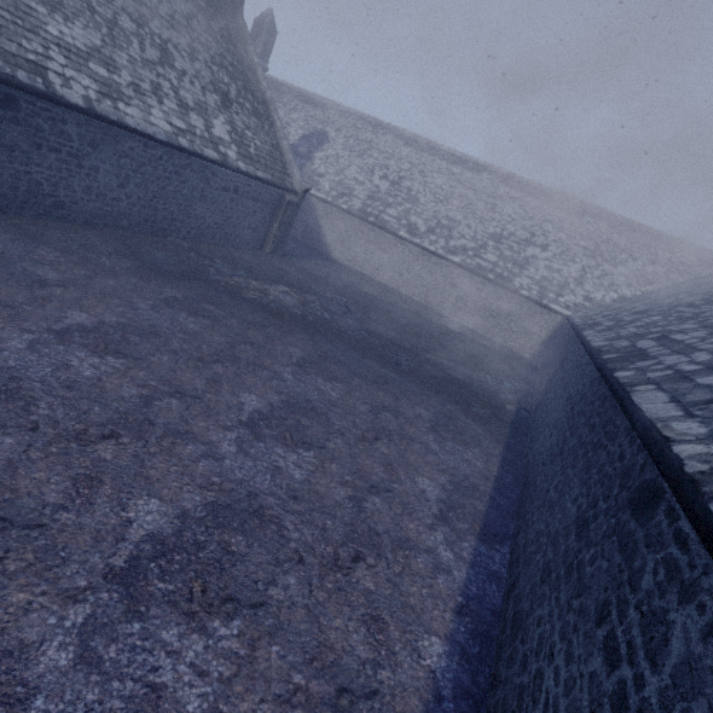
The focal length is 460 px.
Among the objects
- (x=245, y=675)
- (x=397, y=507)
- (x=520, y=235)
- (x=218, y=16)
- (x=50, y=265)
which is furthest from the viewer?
(x=520, y=235)

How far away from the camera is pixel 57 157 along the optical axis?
11078mm

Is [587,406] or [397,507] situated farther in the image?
[587,406]

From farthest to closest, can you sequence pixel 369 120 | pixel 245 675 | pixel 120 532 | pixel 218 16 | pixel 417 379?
1. pixel 369 120
2. pixel 218 16
3. pixel 417 379
4. pixel 120 532
5. pixel 245 675

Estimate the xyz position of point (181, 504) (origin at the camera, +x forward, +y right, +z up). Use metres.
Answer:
(4.76, -1.94, -1.64)

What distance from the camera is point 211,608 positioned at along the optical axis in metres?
3.80

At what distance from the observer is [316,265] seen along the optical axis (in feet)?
78.2

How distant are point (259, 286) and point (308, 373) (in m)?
6.00

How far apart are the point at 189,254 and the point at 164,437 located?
10.5m

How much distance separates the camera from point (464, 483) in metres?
8.43

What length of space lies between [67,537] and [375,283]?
2407 cm

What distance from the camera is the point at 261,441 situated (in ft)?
21.7

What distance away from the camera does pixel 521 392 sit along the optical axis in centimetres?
1767

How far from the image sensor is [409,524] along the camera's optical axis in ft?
21.0

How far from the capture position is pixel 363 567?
5186 millimetres

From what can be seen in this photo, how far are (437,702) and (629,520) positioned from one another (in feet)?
7.78

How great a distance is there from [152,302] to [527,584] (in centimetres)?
864

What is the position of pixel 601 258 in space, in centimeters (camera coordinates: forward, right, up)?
(2787, 1379, 544)

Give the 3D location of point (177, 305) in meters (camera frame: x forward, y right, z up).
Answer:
(10.13, -4.09, 1.14)

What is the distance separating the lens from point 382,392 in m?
10.9

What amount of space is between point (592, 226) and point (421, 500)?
27623mm

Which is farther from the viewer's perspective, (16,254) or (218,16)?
(218,16)
